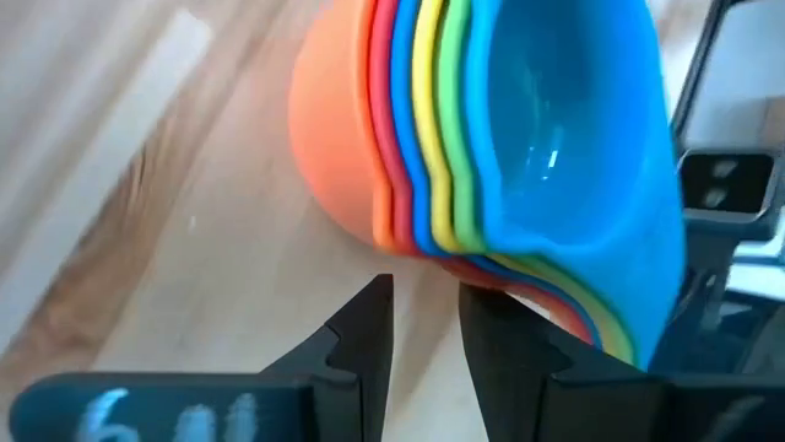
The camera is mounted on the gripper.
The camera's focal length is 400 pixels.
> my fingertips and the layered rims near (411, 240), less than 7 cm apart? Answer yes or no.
yes
